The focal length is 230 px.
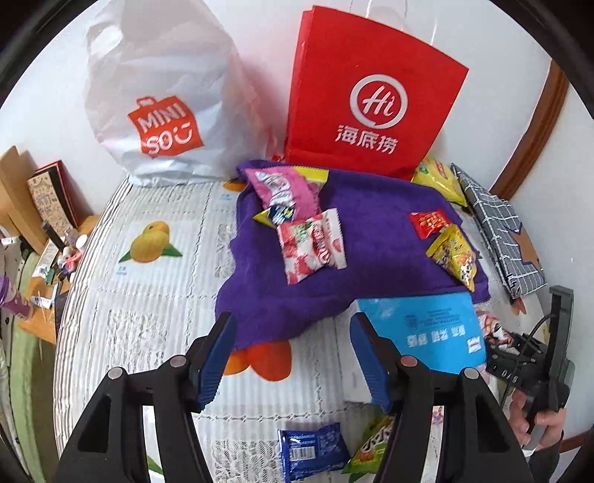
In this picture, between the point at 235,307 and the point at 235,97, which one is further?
the point at 235,97

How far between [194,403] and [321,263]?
19.2 centimetres

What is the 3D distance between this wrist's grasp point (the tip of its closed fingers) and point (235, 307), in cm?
7.8

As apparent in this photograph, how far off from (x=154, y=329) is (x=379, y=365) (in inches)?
8.26

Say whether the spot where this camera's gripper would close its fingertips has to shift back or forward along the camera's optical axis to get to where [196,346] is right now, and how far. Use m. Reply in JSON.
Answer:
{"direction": "back", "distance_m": 0.048}

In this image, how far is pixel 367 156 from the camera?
0.318m

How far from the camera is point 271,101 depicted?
0.335 m

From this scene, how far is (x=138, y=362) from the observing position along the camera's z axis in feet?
0.551

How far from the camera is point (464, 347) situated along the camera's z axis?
6.40 inches

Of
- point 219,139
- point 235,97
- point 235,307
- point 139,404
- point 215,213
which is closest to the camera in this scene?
point 139,404

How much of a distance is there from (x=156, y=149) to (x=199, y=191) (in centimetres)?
9.2

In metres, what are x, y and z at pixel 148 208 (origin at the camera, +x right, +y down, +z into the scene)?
(-0.206, -0.070, 0.274)

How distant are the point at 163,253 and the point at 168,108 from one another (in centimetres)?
17.5

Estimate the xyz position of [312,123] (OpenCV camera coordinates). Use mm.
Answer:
(27, -186, 277)

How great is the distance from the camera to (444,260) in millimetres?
264

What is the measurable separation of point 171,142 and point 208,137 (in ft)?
0.171

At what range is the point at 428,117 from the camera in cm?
24.5

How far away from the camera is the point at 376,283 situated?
256mm

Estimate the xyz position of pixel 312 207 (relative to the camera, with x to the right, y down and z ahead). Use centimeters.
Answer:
(2.1, -5.4, 23.9)

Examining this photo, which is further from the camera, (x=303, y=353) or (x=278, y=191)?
(x=278, y=191)

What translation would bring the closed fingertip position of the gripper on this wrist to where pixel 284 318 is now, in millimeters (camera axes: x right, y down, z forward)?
(-7, 17, 64)

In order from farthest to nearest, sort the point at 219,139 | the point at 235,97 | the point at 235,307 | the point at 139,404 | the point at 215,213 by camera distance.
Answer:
the point at 215,213 > the point at 219,139 > the point at 235,97 > the point at 235,307 > the point at 139,404

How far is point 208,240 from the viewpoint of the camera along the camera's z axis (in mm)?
260

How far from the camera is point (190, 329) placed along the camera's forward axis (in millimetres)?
200

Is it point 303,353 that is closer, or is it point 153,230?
point 303,353

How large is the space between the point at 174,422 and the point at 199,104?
0.279m

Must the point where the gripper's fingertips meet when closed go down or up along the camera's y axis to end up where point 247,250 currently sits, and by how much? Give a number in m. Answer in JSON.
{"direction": "up", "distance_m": 0.042}
